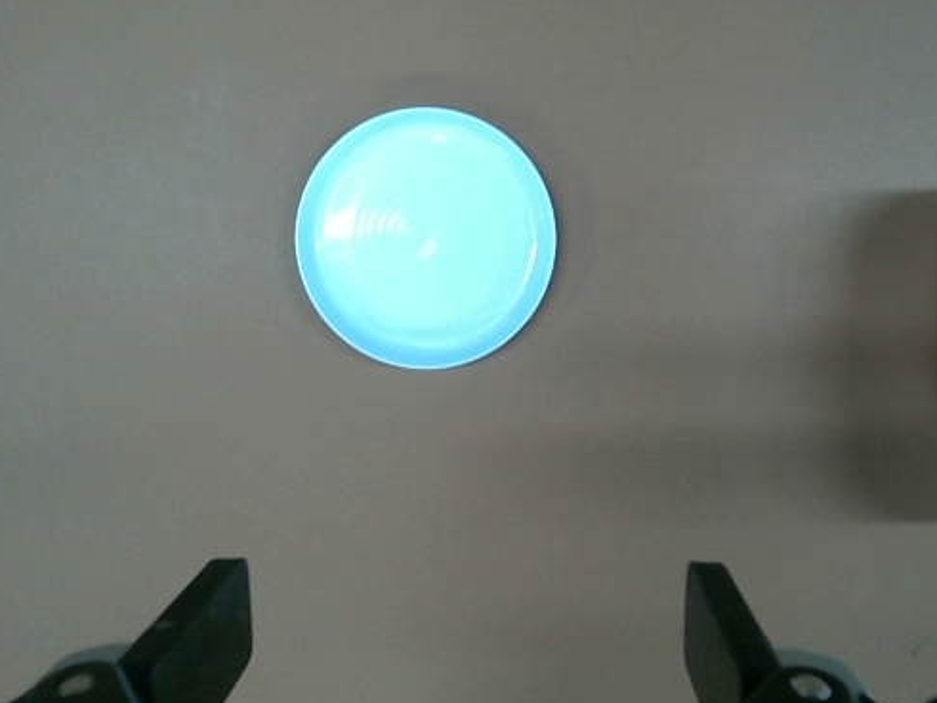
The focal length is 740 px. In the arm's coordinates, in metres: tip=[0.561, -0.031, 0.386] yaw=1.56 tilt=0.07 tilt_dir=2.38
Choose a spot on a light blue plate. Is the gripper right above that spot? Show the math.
Light blue plate: pixel (424, 224)
Spot straight below the gripper: (475, 389)
Gap right in the picture: about -0.034 m
Gap up in the picture: about 0.123 m
Picture right, in the arm's axes = (cos(yaw), sin(yaw)) = (cos(1.56), sin(1.56)) = (0.011, 1.000)
Picture up, in the arm's axes = (-sin(yaw), cos(yaw)) = (-1.000, 0.011)
Move = gap right * picture right + gap up * picture up = -0.034 * (0.011, 1.000) + 0.123 * (-1.000, 0.011) = (-0.123, -0.033) m
Goal = tip + move = (0.561, -0.031) + (-0.123, -0.033) = (0.438, -0.064) m
Length of the move = sqrt((-0.123)^2 + (-0.033)^2) = 0.127 m
Lined up (within 0.02 m)? 0.127 >= 0.02, so no
